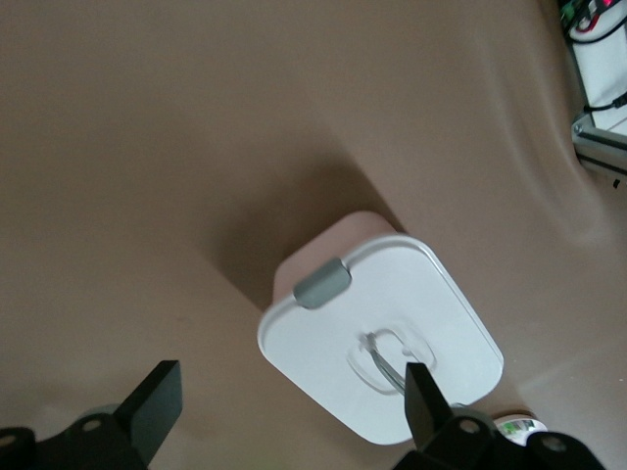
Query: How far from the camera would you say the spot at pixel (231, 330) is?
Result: ~24.6 in
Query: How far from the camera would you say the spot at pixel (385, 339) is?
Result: ~18.6 in
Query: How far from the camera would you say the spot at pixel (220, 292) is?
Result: ~23.2 in
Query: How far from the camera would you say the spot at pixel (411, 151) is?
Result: ~20.7 in
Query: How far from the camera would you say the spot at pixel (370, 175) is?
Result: ~21.0 in
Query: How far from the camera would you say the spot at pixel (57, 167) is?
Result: ~18.6 in
